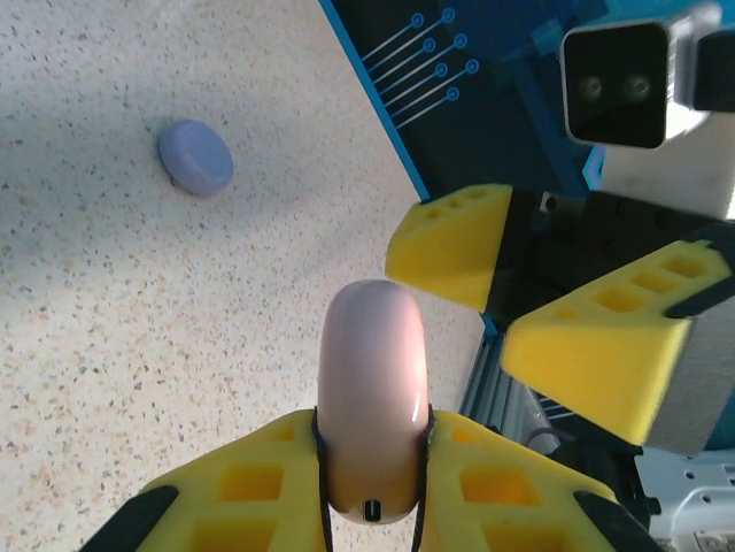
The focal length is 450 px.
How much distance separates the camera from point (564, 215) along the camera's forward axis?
199mm

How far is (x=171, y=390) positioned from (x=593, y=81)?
9.26 inches

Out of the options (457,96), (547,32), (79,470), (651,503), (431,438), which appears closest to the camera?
(431,438)

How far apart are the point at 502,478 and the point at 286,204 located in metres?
0.33

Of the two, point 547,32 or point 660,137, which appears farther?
point 547,32

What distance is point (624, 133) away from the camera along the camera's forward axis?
158mm

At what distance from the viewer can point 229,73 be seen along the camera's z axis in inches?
14.50

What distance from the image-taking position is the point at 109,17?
0.936 feet

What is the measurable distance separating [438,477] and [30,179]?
236mm

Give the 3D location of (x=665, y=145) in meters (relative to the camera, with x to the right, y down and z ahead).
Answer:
(0.109, -0.047, 0.162)

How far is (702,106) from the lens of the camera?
0.14 meters

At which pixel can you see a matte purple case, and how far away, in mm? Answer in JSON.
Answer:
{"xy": [195, 158], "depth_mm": 276}

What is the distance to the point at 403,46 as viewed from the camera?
2.073ft

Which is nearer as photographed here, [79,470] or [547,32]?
[79,470]

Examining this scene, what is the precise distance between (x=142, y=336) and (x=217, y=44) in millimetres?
266

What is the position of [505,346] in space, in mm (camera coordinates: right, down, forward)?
(35, 18, 115)

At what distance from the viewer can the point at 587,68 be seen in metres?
0.16

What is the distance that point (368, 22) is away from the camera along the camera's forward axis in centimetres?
63.9
